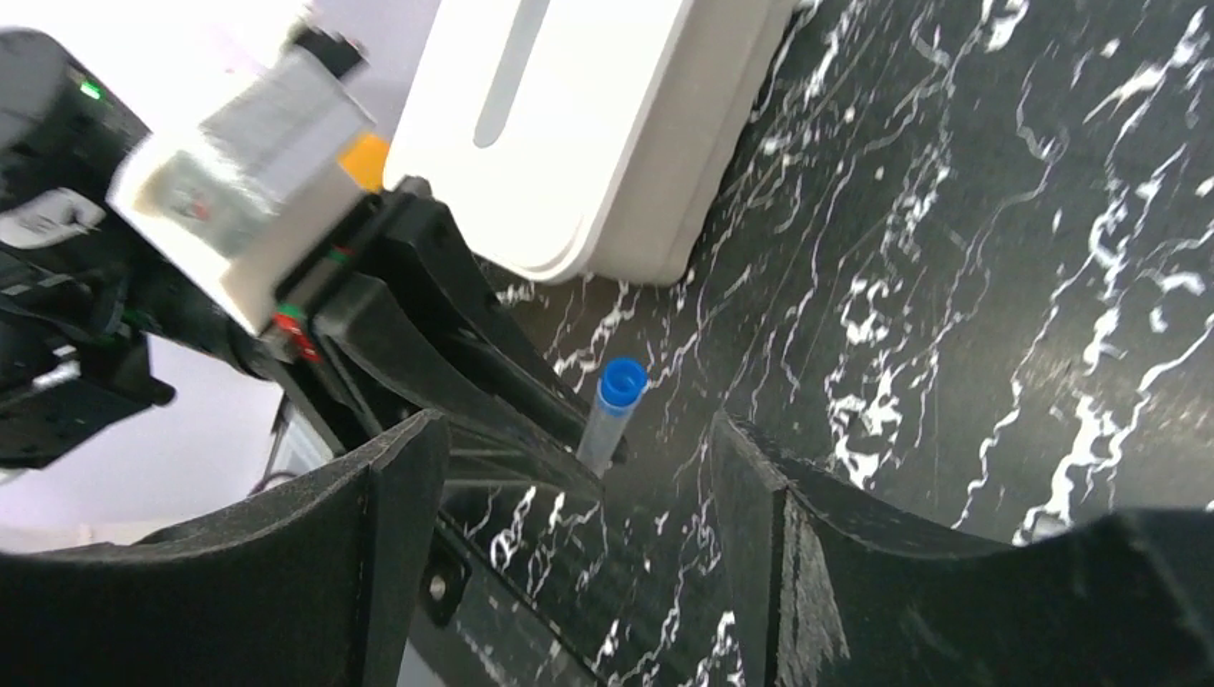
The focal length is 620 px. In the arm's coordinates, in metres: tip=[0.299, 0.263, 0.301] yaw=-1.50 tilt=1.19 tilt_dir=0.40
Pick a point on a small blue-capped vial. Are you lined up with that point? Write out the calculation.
Small blue-capped vial: at (626, 378)
Where the gripper would land if it went straight down: (892, 451)
Error right in the picture ≈ -0.010 m
Error up in the picture ≈ 0.016 m
Picture right, in the arm's axes = (cos(yaw), sin(yaw)) = (cos(-1.50), sin(-1.50)) = (0.071, -0.997)
Picture up, in the arm's axes = (-sin(yaw), cos(yaw)) = (0.997, 0.071)
Move = error right × picture right + error up × picture up = -0.010 × (0.071, -0.997) + 0.016 × (0.997, 0.071) = (0.015, 0.011) m
Target = tip + move = (0.299, 0.263) + (0.015, 0.011) = (0.314, 0.274) m
Distance to move = √(0.015² + 0.011²) = 0.019 m
Lined up (within 0.02 m)? 0.019 < 0.02, so yes
